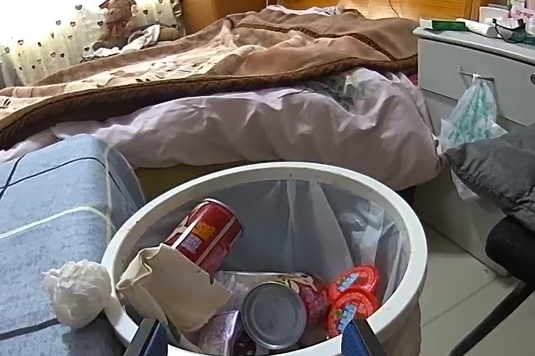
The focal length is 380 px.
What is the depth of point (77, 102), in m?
0.712
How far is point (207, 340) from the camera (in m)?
0.279
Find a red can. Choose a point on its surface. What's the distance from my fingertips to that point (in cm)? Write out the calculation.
Where the fingertips would meet: at (255, 338), depth ~ 12.9 cm
Red can: at (204, 237), depth ~ 31.4 cm
Ahead = object depth - fingertip depth = 31.4 - 12.9 = 18.5 cm
Right of the fingertips ~ -4.0 cm
Down from the fingertips ~ -3.3 cm
Distance = sqrt(ahead**2 + right**2 + down**2) = sqrt(18.5**2 + (-4.0)**2 + (-3.3)**2) = 19.2 cm
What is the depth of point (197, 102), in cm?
74.3
